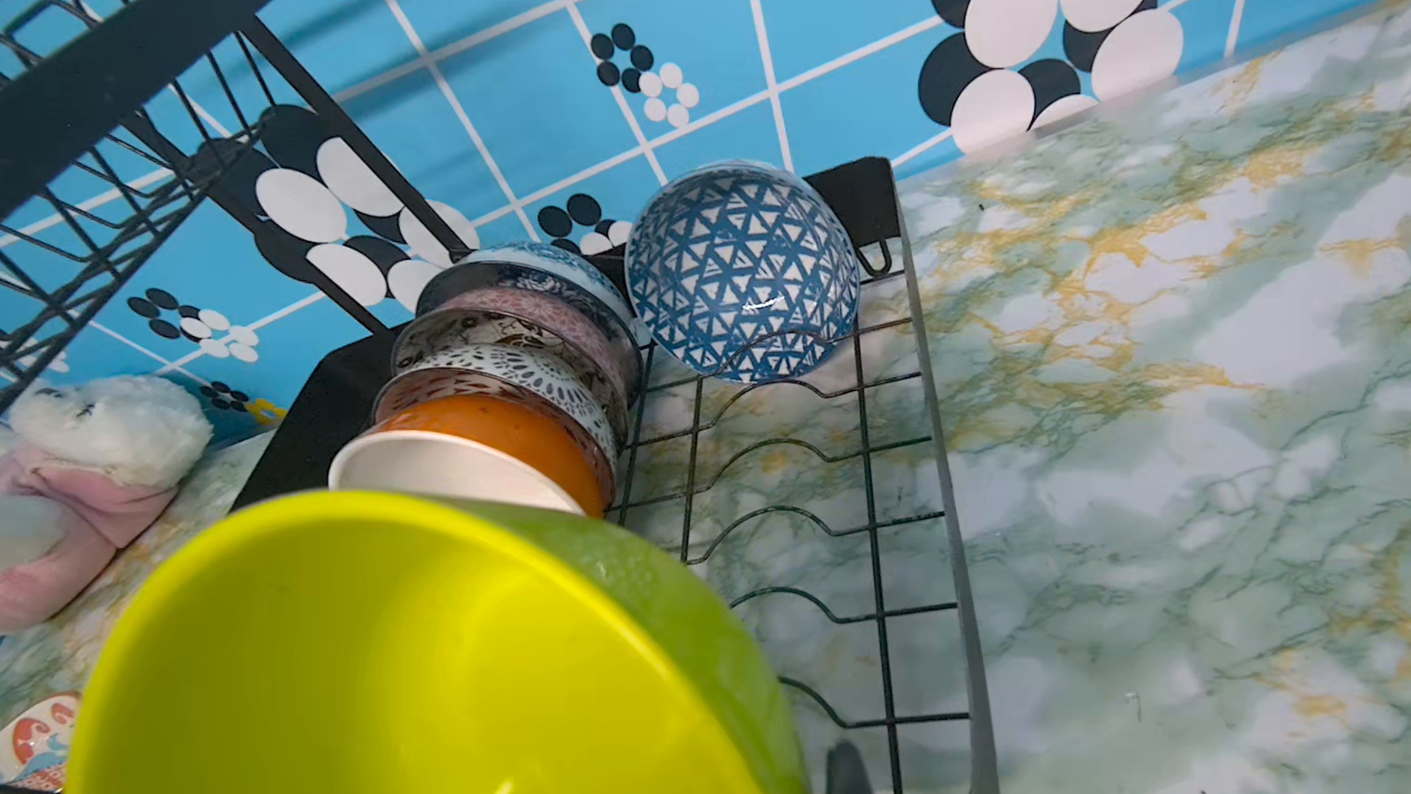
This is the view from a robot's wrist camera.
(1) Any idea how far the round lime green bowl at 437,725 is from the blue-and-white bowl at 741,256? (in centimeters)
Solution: 23.5 cm
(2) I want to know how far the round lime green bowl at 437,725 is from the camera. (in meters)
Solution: 0.120 m
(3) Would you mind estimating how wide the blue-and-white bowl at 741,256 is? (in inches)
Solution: 4.5 in
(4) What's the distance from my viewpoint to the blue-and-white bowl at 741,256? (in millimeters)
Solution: 308 mm
